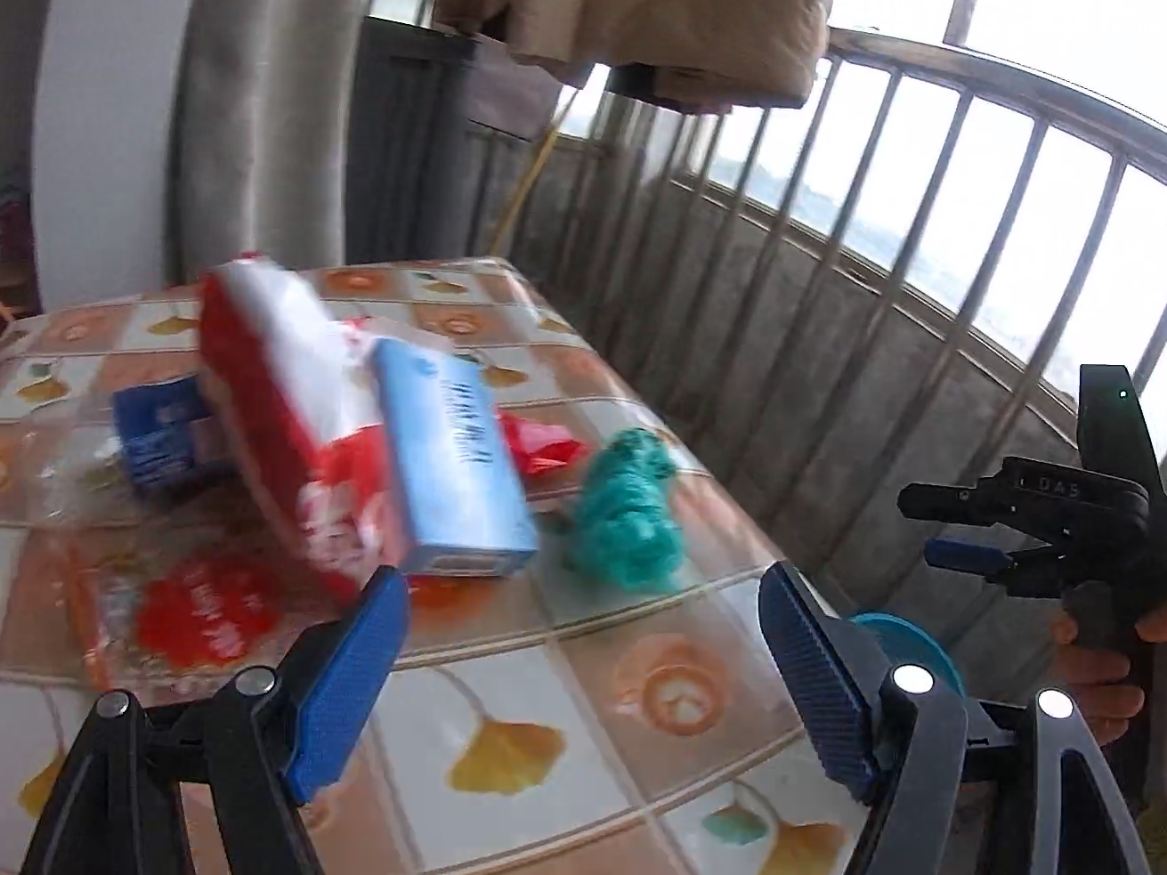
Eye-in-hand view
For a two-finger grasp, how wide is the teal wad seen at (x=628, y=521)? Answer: 2 in
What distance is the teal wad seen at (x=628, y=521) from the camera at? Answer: 10 in
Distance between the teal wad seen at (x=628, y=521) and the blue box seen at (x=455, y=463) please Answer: 4 in
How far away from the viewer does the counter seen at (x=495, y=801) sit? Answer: 7 in
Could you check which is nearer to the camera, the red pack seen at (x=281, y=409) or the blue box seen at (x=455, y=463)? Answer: the red pack
